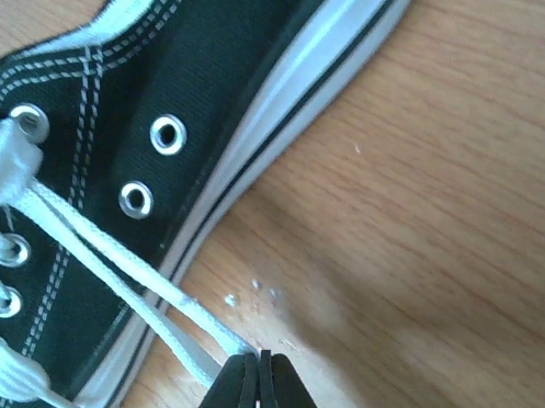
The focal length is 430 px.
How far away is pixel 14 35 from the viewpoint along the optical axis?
0.636ft

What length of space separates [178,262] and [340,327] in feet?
0.157

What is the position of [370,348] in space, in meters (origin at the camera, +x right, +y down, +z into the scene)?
(0.024, 0.036, 0.107)

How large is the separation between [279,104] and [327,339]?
0.061m

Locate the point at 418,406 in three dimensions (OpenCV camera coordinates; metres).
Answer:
(0.034, 0.048, 0.100)

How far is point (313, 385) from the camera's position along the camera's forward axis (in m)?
0.112

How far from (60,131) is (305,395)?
0.272ft

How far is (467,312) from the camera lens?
0.098 meters

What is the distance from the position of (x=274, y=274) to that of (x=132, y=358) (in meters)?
0.052

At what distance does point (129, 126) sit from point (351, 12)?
56mm

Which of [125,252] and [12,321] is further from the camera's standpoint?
[12,321]

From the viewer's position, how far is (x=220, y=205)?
0.121m

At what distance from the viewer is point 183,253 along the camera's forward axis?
12.0cm

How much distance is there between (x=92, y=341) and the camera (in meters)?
0.112

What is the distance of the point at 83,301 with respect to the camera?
0.111 metres

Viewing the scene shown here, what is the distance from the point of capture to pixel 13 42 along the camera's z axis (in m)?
0.194

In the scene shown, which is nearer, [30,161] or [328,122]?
[30,161]

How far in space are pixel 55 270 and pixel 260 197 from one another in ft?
0.198

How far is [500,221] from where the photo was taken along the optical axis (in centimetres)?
9.8

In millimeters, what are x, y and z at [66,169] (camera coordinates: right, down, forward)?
(-52, -9, 106)

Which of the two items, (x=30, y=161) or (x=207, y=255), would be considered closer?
(x=30, y=161)
